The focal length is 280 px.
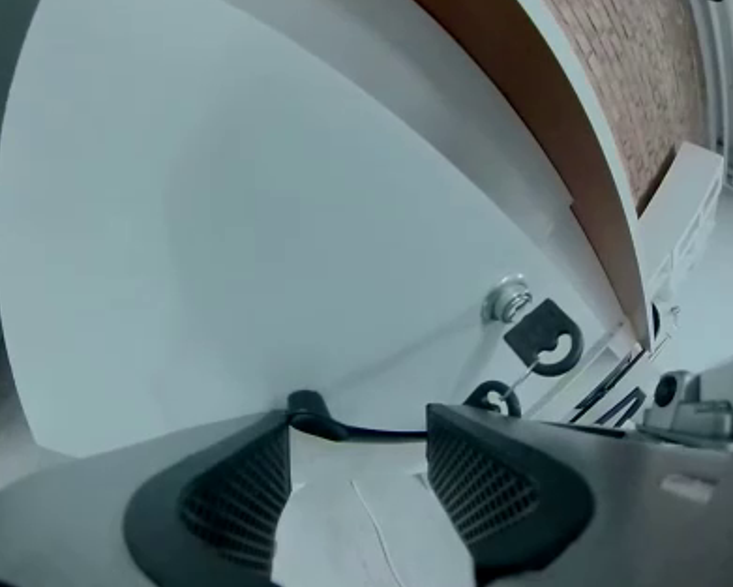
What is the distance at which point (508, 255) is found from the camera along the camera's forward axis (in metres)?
0.23

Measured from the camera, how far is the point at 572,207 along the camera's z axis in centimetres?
24.6

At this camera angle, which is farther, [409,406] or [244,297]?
[409,406]

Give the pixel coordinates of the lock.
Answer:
[507,299]

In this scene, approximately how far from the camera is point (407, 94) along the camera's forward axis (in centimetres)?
13.8

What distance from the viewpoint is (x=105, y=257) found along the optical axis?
0.12m

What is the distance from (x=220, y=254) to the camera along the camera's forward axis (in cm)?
14.5

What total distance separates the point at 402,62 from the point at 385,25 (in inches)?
0.87

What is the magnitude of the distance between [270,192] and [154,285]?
8.9cm

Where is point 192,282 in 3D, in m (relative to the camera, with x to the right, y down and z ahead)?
(-0.100, -0.006, 0.146)

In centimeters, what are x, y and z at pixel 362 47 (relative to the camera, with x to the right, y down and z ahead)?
(-0.1, -12.6, 11.6)

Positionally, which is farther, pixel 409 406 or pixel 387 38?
pixel 409 406

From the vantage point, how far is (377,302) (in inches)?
6.20

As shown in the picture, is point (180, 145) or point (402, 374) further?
point (402, 374)

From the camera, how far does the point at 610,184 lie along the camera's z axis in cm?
15.5

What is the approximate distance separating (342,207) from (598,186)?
0.19 m

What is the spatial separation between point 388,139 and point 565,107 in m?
0.10

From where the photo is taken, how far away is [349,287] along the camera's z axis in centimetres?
16.2
